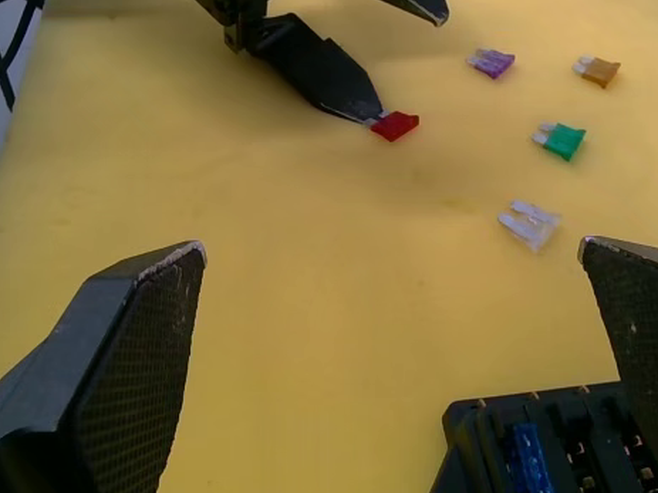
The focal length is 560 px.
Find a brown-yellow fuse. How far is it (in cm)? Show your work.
Position in the image: (591, 68)
Edges: (578, 59), (614, 76)
Size in the image = √((614 − 578)² + (76 − 59)²) = 40 px
Physical size ≈ 1.9 cm
Distance from the camera = focal length × physical size / size in the image = 560 × 1.9 / 40 = 26.6 cm
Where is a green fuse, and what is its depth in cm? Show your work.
Position in the image: (557, 138)
Edges: (541, 125), (579, 147)
Size in the image = √((579 − 541)² + (147 − 125)²) = 44 px
Physical size ≈ 1.9 cm
Distance from the camera = focal length × physical size / size in the image = 560 × 1.9 / 44 = 24.2 cm
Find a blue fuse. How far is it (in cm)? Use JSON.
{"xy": [535, 490], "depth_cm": 12.1}
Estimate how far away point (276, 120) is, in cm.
23.1
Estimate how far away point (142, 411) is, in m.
0.073
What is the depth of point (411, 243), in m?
0.195
